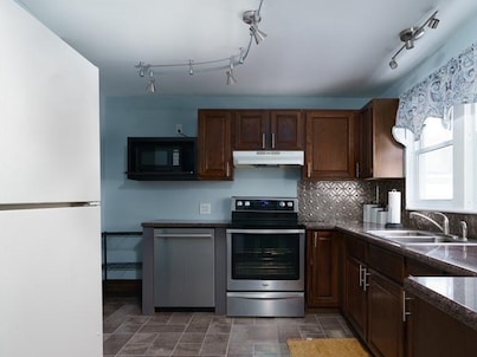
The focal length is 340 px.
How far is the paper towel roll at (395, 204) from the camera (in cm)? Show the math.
Edges: (394, 189), (394, 224)
Actual size ≈ 35.1 cm
Size in the image = 224 − 189 = 35 px
Depth = focal length × actual size ÷ size in the image = 340 × 35.1 ÷ 35 = 341.0 cm
